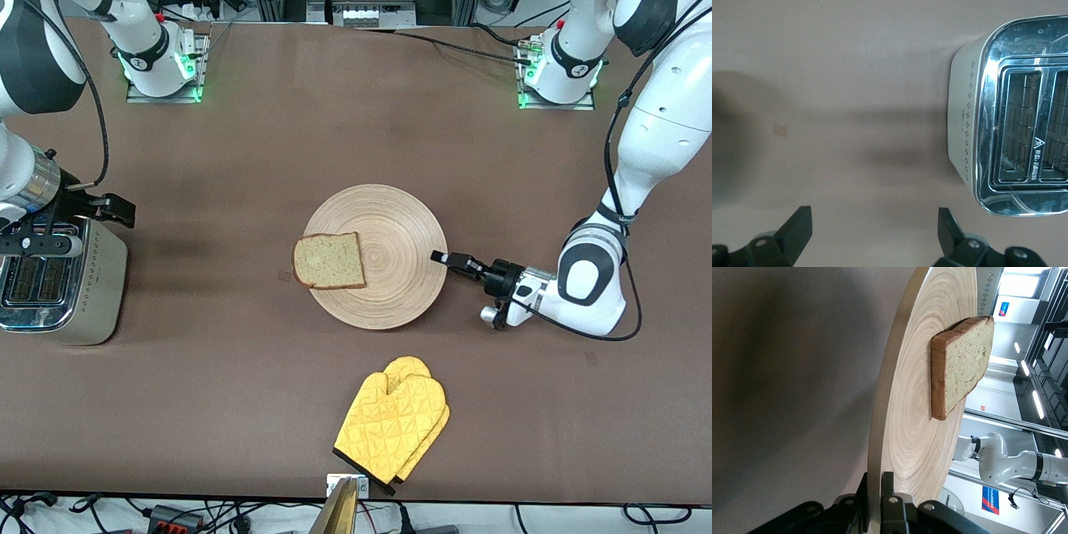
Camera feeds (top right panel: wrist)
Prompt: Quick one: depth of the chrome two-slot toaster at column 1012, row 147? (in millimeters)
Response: 284 mm

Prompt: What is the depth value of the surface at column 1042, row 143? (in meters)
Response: 0.264 m

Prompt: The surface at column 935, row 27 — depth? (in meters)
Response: 0.401 m

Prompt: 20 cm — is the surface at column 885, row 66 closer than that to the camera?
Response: No

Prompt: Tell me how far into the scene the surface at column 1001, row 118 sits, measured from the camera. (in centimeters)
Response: 25.9 cm

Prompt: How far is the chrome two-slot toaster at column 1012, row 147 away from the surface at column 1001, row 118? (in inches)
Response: 2.0 in

